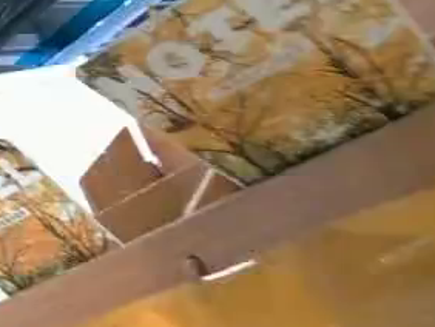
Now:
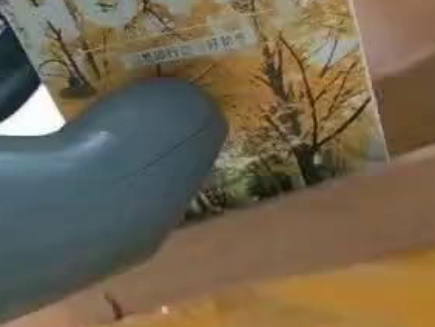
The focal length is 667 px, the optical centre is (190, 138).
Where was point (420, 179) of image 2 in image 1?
out of view
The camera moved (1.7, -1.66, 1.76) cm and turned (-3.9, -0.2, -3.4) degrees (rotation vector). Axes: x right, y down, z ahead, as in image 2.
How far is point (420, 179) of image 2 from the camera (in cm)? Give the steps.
Match in image 1: out of view, so can't triangulate
Estimated depth ≈ 9.8 cm
